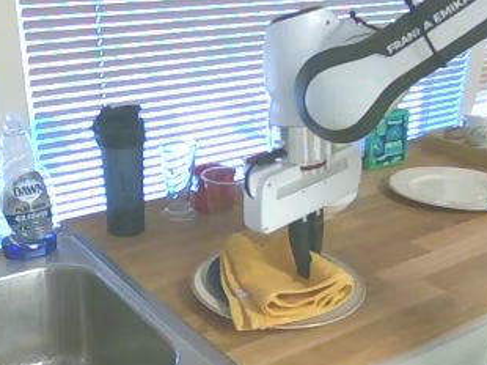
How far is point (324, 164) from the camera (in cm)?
80.2
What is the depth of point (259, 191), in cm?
76.8
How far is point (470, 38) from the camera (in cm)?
56.8
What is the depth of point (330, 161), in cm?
82.5
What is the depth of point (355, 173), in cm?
86.6
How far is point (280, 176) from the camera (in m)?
0.78
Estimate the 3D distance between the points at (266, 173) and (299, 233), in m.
0.12
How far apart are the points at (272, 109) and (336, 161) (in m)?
0.13
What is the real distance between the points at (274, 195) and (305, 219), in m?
0.08
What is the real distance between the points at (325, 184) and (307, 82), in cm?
21.6
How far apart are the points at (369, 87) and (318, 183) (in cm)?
22.0
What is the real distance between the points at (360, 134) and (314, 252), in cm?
25.3
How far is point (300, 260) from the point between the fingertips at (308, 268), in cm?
2.0
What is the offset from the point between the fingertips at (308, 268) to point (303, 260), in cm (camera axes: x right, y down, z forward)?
-1.0, -1.1, -1.5
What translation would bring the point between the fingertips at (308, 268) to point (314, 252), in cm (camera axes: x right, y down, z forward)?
0.4, -2.2, -1.8
